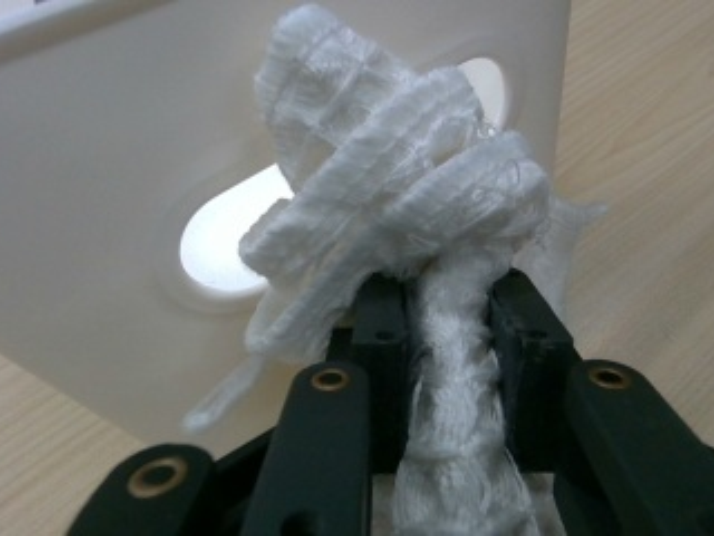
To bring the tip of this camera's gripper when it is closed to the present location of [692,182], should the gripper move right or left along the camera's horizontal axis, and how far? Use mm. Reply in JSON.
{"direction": "right", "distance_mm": 139}

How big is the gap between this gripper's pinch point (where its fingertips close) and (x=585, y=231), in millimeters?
132

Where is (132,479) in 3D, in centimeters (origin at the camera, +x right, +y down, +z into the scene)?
(-2.6, 2.5, 5.9)

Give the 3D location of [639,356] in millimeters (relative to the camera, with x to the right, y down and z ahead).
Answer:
(103, 32, 166)

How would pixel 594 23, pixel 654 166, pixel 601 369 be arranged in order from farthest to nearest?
1. pixel 594 23
2. pixel 654 166
3. pixel 601 369

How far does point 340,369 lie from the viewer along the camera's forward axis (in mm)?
73

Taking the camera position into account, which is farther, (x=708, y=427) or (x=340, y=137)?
(x=708, y=427)

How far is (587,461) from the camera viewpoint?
0.064m

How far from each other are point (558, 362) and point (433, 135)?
4.4cm

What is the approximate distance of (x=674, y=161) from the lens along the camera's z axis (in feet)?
0.741

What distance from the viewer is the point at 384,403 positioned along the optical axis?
7.7 centimetres

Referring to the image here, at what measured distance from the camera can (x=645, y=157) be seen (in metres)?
0.233

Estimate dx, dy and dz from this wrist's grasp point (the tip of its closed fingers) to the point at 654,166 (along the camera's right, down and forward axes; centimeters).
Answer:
(12.8, -5.8, 11.5)

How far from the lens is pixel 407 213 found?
8.4 centimetres

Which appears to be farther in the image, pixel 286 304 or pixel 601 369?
pixel 286 304

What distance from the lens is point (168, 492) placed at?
0.057 m

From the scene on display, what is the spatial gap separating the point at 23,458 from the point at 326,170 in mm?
205

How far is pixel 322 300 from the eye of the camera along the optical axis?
9.4 centimetres

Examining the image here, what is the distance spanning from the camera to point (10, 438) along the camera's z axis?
0.219m

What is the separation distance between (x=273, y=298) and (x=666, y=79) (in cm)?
29.3

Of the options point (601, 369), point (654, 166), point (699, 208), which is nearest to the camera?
point (601, 369)

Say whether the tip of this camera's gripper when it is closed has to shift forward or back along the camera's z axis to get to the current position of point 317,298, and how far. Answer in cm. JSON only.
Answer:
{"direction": "back", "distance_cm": 1.9}

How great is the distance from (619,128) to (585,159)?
33mm

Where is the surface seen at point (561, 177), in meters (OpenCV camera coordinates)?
(0.104, -0.046, 0.238)

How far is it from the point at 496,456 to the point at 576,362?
20mm

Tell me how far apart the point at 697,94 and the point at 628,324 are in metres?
0.168

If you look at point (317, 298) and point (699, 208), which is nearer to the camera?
point (317, 298)
